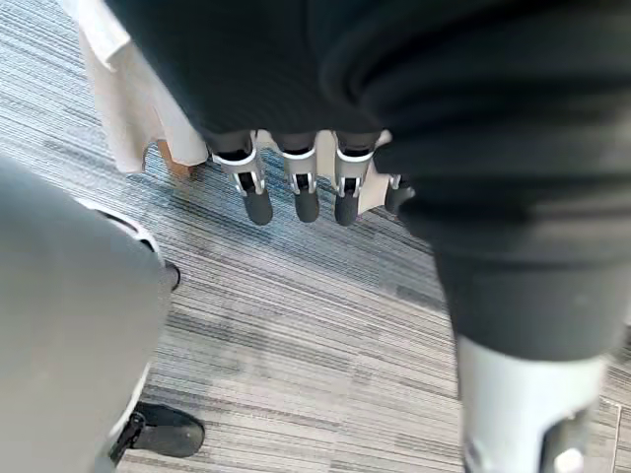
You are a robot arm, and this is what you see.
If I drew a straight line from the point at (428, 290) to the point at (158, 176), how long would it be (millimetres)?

approx. 574 mm

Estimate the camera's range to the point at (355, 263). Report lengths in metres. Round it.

approx. 0.61 m

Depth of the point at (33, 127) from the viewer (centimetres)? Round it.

approx. 45 cm

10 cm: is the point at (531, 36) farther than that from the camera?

no

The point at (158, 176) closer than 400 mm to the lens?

no

